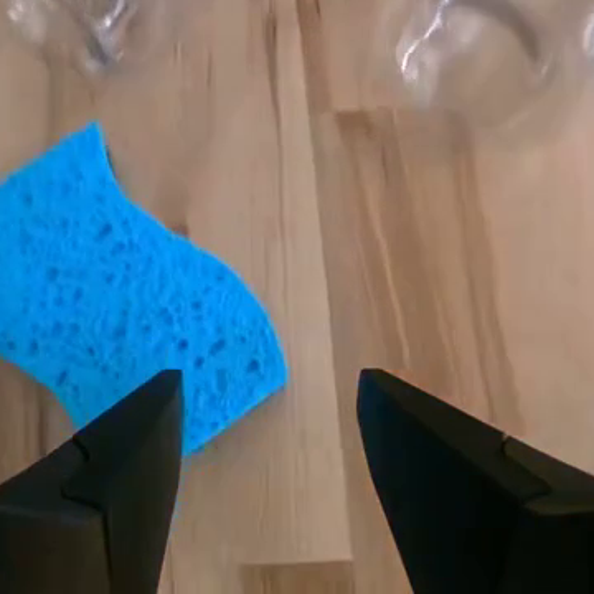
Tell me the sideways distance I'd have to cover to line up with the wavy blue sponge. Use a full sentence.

The side-to-side move that centers the gripper on the wavy blue sponge is 4.7 centimetres to the left.

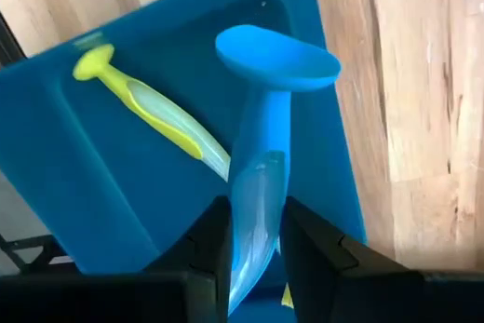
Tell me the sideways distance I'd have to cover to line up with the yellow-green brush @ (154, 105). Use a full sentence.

The side-to-side move that centers the gripper on the yellow-green brush @ (154, 105) is 5.8 centimetres to the left.

